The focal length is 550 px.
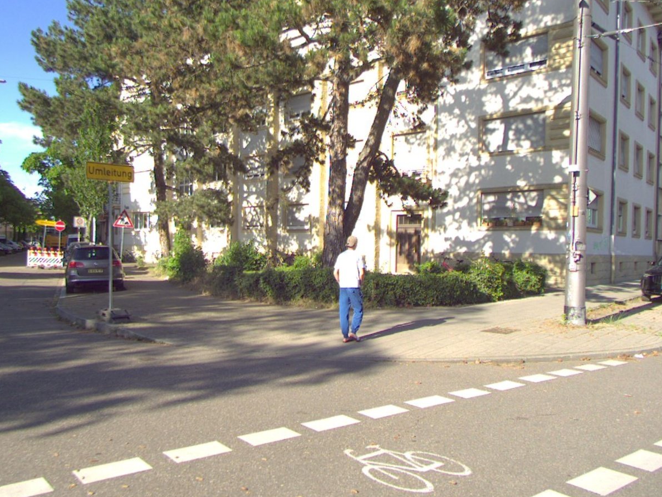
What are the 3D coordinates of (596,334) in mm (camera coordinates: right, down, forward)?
(4763, 1504, 10635)

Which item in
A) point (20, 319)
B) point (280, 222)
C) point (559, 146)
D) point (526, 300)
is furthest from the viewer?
point (280, 222)

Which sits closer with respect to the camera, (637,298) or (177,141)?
(637,298)

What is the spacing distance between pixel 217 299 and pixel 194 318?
3.08 meters

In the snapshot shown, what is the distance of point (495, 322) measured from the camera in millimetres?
11439

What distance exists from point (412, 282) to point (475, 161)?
1319 centimetres

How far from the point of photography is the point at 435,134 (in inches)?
1065

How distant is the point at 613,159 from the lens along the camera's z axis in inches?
1055

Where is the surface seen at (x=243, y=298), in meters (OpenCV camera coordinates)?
(-2.32, 1.25, 14.25)

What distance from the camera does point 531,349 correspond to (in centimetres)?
889

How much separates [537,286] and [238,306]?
1110cm

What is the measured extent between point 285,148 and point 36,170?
65.1 ft

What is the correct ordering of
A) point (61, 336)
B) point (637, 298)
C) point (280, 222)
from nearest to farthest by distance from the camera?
point (61, 336) → point (637, 298) → point (280, 222)

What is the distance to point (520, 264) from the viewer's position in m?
19.4

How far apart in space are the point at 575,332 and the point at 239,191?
27398 millimetres

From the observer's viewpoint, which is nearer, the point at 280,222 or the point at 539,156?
the point at 539,156

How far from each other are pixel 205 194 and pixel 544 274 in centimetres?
1713

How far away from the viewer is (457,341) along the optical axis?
9.31 meters

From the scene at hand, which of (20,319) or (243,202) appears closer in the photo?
(20,319)

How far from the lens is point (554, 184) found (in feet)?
76.7

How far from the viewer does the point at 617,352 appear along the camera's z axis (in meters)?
9.30

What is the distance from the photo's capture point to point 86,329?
9.49 m

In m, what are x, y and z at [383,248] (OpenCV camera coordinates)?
(2.59, -0.01, 28.75)
